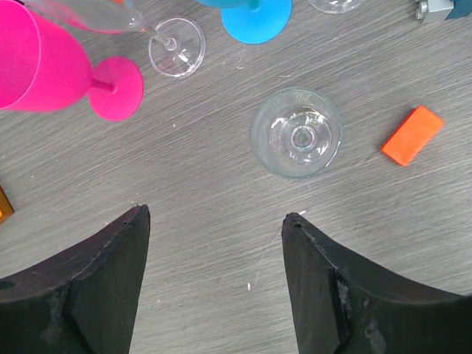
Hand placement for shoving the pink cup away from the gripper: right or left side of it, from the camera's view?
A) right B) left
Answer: A
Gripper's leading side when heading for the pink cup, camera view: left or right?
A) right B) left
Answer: B
